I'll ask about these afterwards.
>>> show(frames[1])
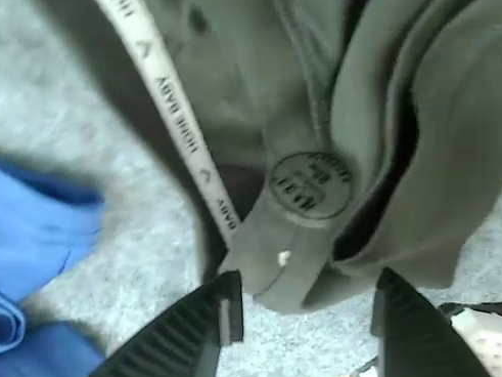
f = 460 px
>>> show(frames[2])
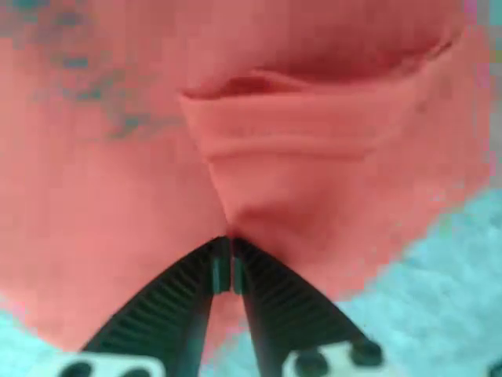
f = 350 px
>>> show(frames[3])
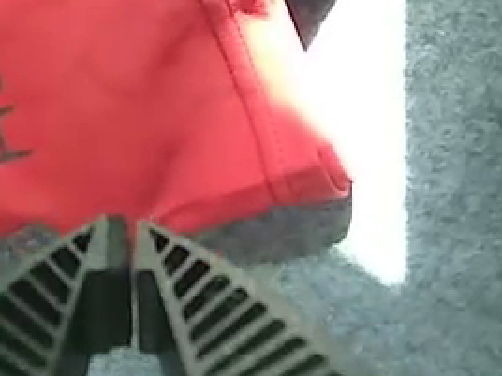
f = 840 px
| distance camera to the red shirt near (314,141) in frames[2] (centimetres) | 12.0 |
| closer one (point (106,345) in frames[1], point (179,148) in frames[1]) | point (179,148) in frames[1] |
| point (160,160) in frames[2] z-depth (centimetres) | 12.5 |
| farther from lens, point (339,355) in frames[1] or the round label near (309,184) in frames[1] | point (339,355) in frames[1] |
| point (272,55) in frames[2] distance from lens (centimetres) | 11.0 |
